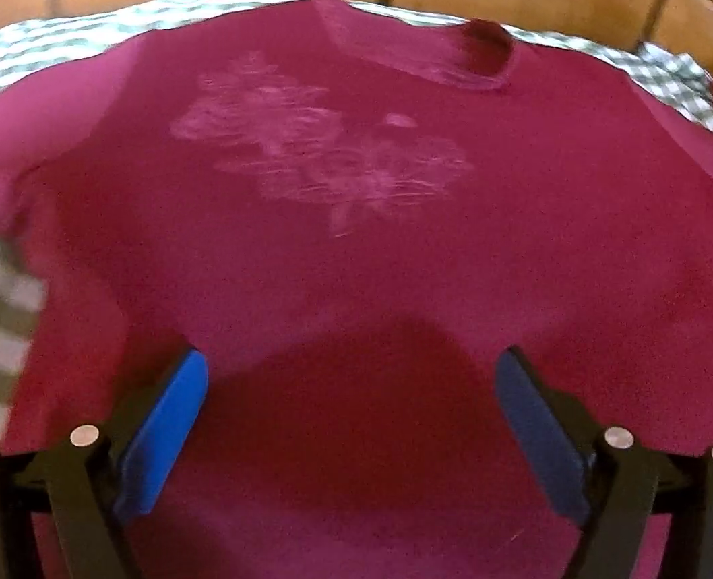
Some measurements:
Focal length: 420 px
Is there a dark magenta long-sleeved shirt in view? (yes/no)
yes

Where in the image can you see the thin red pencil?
I can't tell, because I don't see any thin red pencil.

